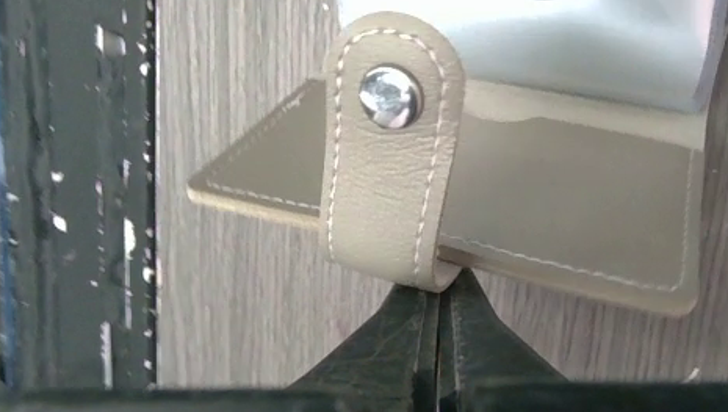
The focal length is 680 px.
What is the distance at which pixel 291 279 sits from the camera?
22.5 cm

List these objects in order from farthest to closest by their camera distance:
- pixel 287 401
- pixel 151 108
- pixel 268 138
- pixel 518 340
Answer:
1. pixel 151 108
2. pixel 268 138
3. pixel 518 340
4. pixel 287 401

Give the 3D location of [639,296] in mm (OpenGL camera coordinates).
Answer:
(49, -16, -115)

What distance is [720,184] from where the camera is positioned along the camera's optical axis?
0.557ft

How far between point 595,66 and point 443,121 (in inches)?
2.95

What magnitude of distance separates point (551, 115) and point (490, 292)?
62mm

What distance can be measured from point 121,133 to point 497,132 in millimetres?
136

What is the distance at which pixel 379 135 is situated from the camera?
0.333 ft

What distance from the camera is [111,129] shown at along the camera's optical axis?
23.8cm

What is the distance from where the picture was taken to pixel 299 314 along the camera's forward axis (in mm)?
227

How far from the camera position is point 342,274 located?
0.218m

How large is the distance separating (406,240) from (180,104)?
0.138 metres

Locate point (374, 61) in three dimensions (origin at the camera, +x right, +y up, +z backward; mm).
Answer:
(2, 20, -96)

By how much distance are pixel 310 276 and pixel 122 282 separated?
73mm

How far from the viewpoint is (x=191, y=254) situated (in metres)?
0.237

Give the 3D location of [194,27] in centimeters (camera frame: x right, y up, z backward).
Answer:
(-5.2, 5.6, -21.8)

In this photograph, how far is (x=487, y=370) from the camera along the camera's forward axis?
0.086 metres

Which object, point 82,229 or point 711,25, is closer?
point 711,25

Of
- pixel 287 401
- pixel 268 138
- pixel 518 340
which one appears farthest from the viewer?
pixel 268 138

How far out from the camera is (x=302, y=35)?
0.205 metres

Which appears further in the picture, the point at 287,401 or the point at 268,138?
the point at 268,138

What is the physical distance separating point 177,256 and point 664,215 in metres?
0.164

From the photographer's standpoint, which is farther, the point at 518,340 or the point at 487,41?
the point at 487,41
